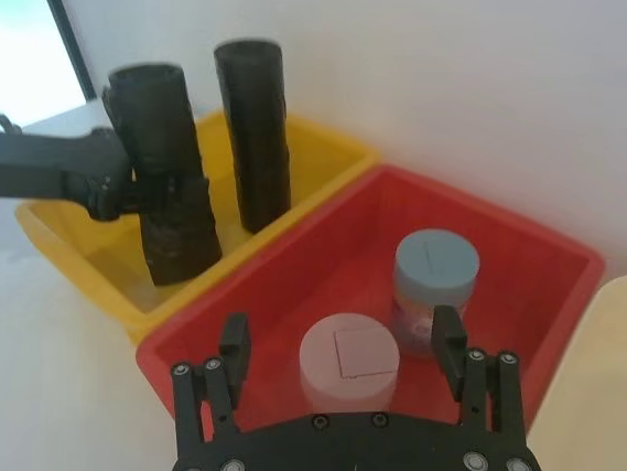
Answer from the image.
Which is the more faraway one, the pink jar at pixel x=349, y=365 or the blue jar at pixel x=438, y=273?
blue jar

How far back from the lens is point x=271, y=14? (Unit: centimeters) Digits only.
41.5

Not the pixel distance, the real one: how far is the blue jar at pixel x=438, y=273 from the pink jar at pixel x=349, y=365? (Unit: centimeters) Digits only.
7.8

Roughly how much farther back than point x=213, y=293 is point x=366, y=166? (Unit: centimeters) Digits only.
9.3

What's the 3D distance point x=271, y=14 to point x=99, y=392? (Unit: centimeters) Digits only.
35.5

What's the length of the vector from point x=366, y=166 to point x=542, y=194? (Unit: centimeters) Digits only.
13.5

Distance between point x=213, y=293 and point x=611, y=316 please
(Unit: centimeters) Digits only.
24.6

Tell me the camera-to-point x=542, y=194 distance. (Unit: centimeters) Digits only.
31.5

